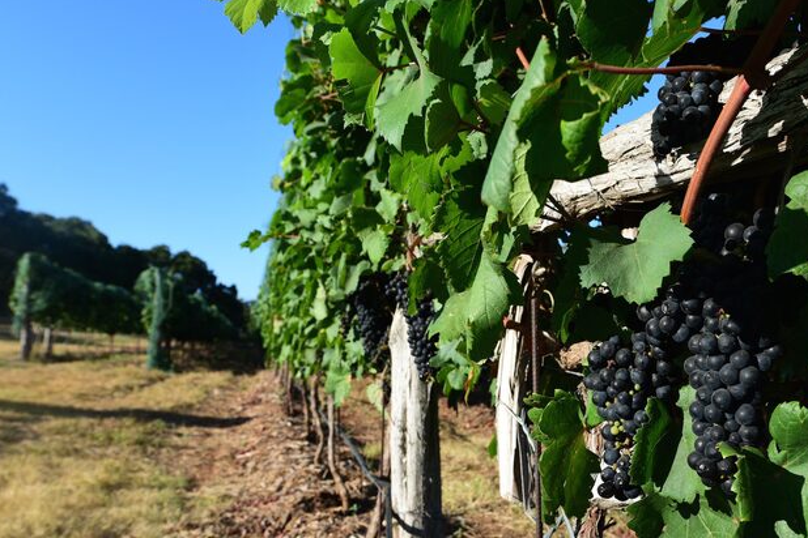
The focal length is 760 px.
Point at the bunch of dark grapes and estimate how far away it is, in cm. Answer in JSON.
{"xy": [726, 340], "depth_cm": 52.8}
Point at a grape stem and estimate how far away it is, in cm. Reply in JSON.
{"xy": [663, 69], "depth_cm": 50.6}
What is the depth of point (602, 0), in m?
0.510
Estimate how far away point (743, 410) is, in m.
0.516
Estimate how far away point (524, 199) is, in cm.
53.9
